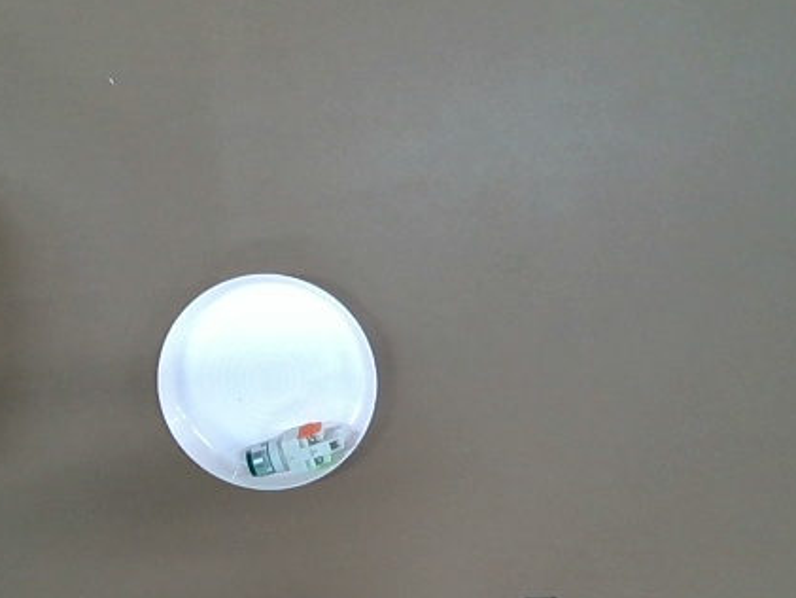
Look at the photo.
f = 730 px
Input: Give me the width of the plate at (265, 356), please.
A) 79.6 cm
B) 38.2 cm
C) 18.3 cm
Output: C)
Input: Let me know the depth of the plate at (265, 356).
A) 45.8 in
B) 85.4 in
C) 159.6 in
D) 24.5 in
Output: D)
